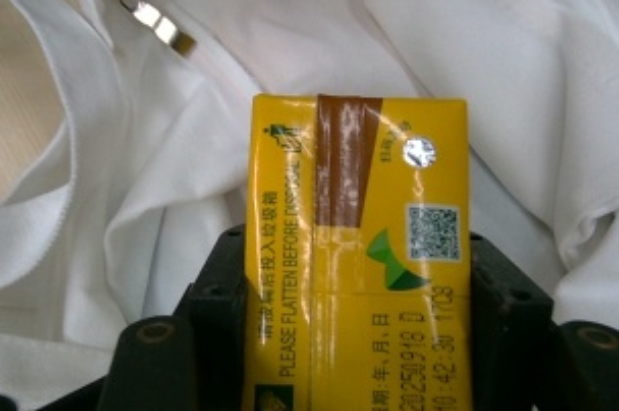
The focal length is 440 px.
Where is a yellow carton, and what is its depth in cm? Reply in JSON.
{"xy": [357, 389], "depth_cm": 6.9}
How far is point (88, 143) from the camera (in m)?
0.131
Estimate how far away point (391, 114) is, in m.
0.074
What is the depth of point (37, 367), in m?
0.139
